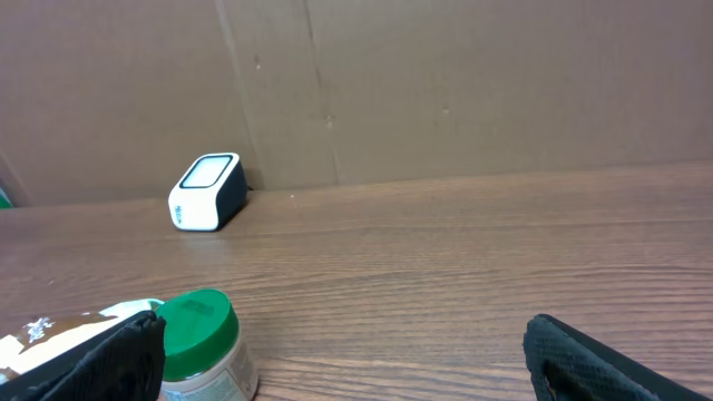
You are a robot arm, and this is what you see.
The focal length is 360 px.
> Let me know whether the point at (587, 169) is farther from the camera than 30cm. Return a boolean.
True
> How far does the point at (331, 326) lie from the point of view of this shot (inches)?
About 13.8in.
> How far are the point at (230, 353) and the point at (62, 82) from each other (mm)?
About 710mm.
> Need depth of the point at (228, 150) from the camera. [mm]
About 677mm.
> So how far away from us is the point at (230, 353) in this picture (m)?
About 0.259m.
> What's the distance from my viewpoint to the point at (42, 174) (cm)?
About 79.7cm.
